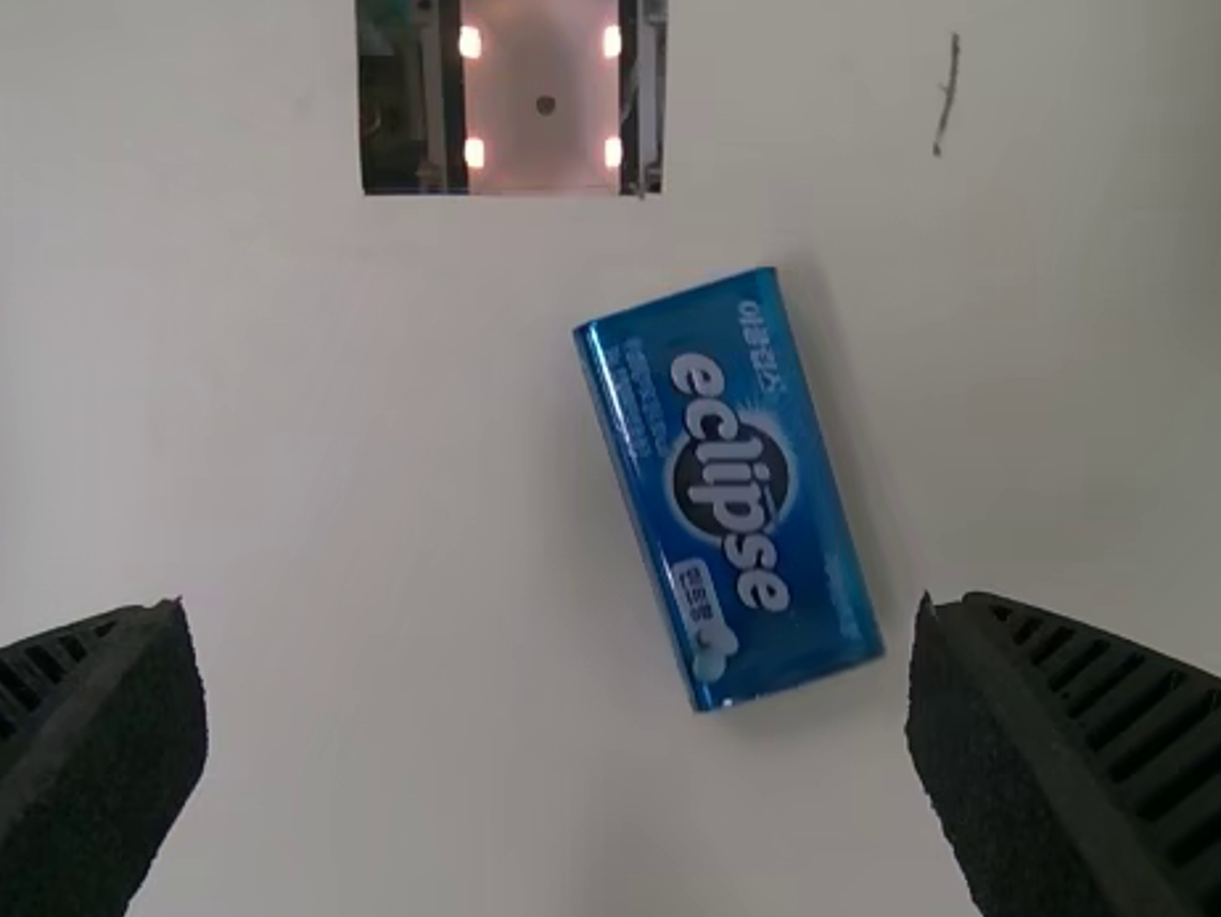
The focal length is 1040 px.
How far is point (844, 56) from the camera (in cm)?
19.0
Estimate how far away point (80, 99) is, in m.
0.191
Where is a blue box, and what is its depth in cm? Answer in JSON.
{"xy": [696, 376], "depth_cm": 18.6}
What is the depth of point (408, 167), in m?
0.193
